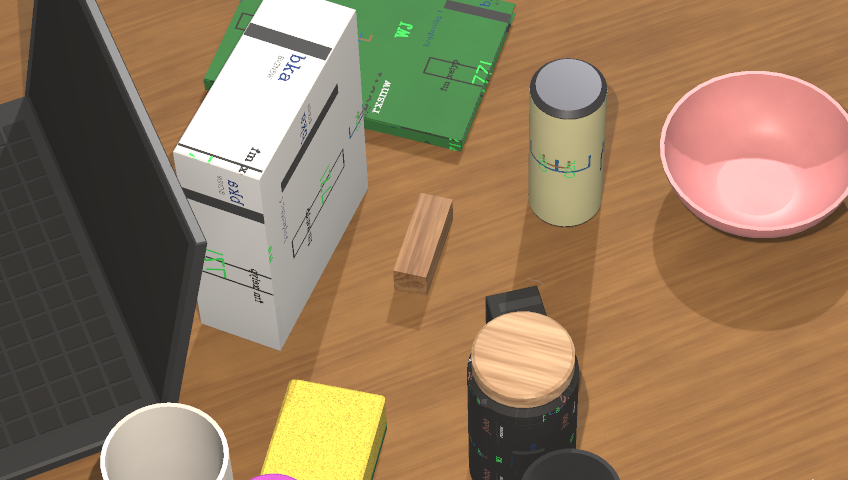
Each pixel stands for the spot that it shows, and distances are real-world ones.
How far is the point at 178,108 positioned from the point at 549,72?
31.3cm

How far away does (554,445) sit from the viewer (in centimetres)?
173.4

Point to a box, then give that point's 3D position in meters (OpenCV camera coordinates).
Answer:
(276, 165), at (-0.095, -0.048, 1.735)

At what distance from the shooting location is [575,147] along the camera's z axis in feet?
6.067

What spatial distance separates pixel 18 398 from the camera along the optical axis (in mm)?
1842

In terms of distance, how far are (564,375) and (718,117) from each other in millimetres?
347

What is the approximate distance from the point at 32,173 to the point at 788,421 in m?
0.573

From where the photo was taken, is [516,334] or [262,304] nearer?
[516,334]

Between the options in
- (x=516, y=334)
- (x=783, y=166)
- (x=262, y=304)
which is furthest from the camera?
(x=783, y=166)

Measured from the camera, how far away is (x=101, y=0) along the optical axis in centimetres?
206.4

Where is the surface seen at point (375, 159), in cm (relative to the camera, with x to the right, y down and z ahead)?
(-3.6, -5.9, 197.0)

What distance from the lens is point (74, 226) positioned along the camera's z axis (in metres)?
1.926

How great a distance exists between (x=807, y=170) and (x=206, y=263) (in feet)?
1.472

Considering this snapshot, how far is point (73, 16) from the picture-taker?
6.026ft

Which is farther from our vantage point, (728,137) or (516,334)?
(728,137)

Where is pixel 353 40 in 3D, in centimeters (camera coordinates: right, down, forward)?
(-4.7, -13.4, 180.7)

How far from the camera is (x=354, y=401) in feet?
5.916

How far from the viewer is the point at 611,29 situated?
2.035 meters

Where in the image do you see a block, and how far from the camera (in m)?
(423,244), 1.895 m
